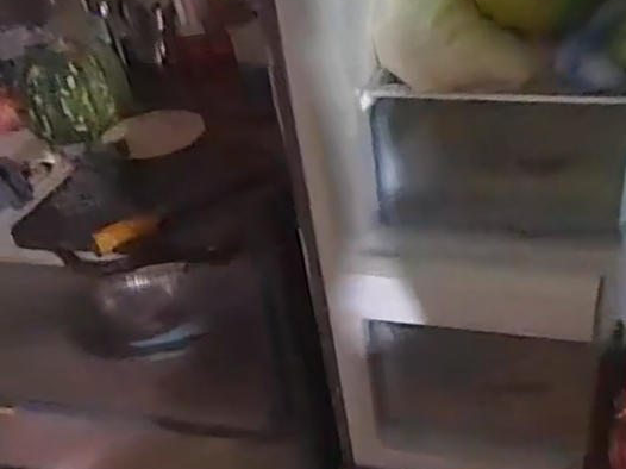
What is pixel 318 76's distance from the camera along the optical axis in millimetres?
836

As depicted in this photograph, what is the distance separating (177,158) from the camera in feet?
3.933

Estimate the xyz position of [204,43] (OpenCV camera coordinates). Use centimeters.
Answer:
(-17.2, -30.4, 128.3)

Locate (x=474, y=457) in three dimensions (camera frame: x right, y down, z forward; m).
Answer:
(0.272, 0.375, 1.201)

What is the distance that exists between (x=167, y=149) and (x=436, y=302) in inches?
19.68

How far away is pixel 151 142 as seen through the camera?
117.9cm

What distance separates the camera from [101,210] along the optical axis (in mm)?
1094

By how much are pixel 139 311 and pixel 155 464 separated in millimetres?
1030

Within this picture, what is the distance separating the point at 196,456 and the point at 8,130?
1.063 m

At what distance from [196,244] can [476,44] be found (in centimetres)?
52.4

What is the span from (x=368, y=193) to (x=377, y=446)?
0.418 metres

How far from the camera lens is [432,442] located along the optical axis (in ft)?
3.900

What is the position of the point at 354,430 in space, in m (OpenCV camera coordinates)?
(0.065, 0.306, 1.133)

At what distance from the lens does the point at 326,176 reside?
0.879 m

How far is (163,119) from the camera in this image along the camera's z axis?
120.0 cm

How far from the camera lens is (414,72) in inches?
35.88

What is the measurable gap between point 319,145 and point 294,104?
5.7 cm

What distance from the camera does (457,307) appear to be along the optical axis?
942 millimetres
